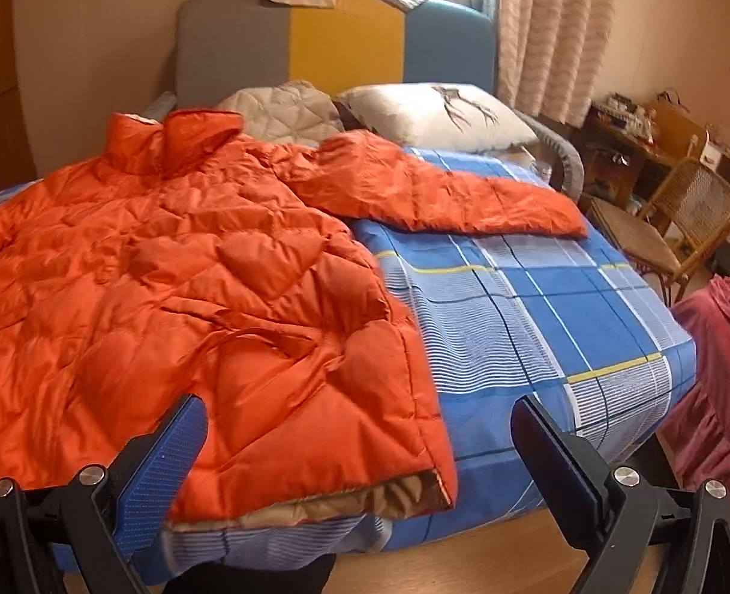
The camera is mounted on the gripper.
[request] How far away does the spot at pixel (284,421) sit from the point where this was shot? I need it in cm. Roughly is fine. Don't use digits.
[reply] Twenty centimetres.
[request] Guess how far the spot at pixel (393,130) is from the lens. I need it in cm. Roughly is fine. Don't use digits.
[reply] Eighty-three centimetres.
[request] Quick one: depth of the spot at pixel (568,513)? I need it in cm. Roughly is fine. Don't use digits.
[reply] Seven centimetres.
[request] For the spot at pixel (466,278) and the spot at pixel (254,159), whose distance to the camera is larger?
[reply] The spot at pixel (254,159).
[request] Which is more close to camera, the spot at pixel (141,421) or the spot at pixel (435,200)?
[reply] The spot at pixel (141,421).
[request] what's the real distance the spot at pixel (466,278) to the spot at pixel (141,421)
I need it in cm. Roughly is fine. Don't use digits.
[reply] Thirty-three centimetres.
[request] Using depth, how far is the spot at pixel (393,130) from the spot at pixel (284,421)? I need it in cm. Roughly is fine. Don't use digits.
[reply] Eighty centimetres.
